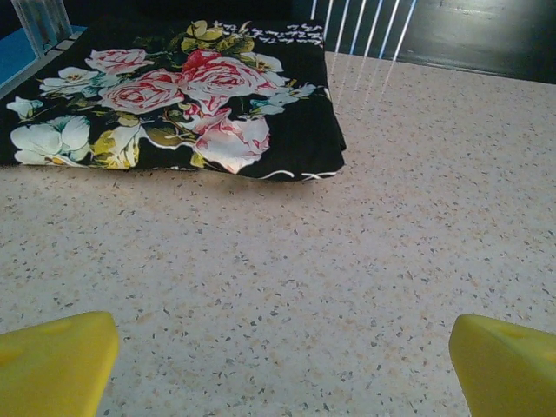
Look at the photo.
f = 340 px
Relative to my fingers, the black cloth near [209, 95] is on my left.
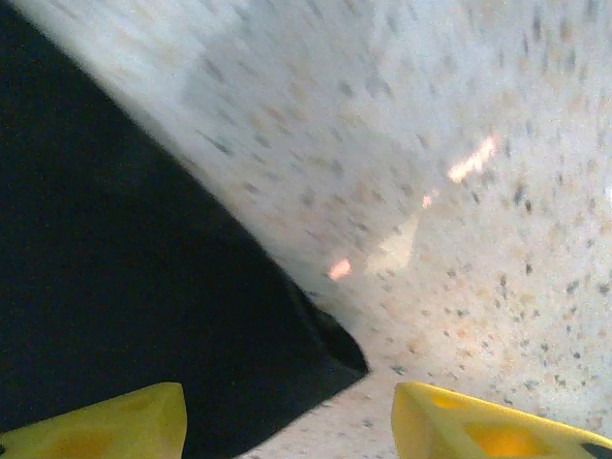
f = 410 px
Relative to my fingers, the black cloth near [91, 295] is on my left.
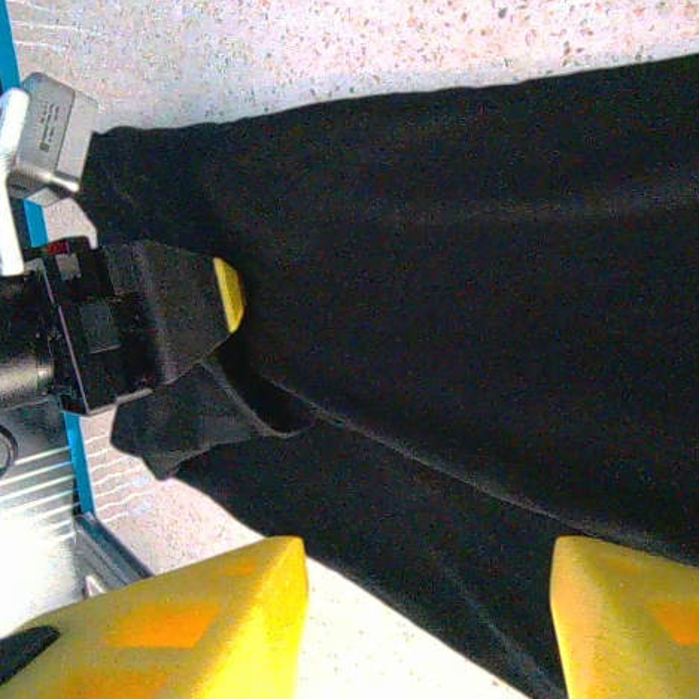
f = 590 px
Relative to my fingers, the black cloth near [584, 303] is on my right.
